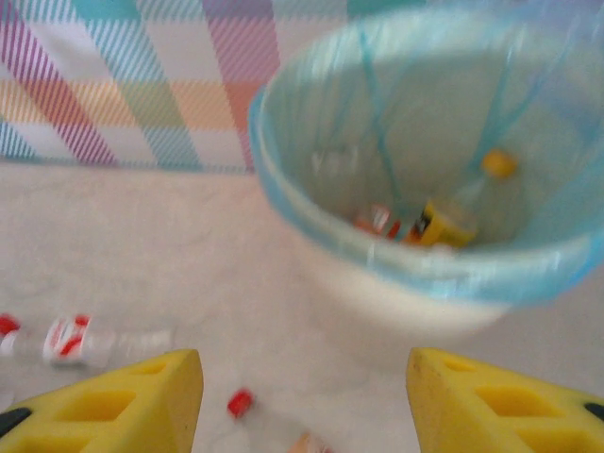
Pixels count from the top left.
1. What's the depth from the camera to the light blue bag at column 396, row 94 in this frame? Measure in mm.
390 mm
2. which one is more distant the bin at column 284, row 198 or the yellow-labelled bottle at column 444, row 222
the yellow-labelled bottle
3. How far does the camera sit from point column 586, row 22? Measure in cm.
28.0 cm
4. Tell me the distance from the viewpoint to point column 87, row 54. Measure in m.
0.528 m
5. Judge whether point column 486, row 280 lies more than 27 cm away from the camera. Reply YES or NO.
NO
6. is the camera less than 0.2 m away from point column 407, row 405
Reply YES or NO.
NO
